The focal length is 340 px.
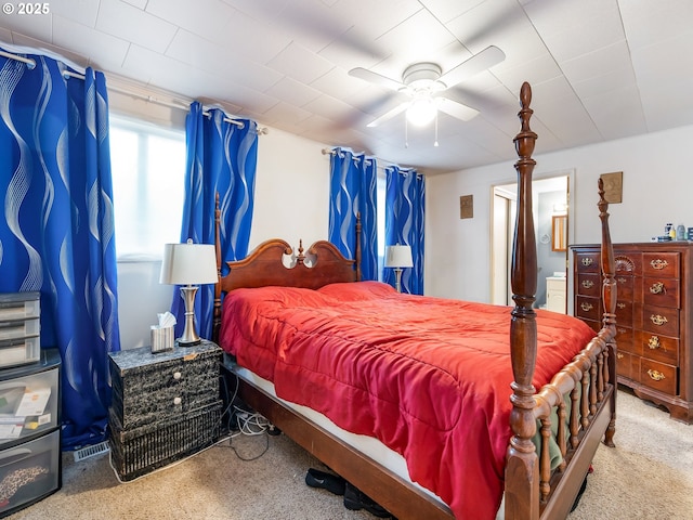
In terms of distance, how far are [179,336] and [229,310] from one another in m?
0.40

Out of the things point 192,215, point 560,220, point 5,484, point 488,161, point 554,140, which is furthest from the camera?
point 560,220

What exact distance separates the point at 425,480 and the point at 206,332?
6.47 ft

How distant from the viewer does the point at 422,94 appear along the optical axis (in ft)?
7.30

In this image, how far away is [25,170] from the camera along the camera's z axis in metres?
1.95

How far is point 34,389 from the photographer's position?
170cm

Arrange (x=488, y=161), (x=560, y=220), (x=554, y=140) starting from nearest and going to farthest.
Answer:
(x=554, y=140) → (x=488, y=161) → (x=560, y=220)

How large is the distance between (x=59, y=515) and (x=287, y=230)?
2.44 m

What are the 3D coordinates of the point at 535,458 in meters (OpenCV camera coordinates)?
(0.54, 0.56, 0.96)

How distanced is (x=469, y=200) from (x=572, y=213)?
1.24 m

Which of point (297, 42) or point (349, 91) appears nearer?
point (297, 42)

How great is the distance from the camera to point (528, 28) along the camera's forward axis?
1.78m

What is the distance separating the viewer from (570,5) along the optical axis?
1617mm

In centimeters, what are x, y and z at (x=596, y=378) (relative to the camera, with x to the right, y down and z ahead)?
(130, 62, 175)

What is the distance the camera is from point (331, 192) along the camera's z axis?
12.0 ft

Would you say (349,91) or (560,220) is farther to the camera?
(560,220)

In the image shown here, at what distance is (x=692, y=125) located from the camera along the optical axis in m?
3.00

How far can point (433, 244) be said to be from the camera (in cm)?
505

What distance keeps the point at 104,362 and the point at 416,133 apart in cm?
315

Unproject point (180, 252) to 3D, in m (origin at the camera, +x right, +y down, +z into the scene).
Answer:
(-1.05, -0.04, 2.13)

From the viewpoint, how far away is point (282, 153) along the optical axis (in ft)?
10.8

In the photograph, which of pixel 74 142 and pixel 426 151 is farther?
pixel 426 151

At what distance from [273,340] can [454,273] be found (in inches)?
135
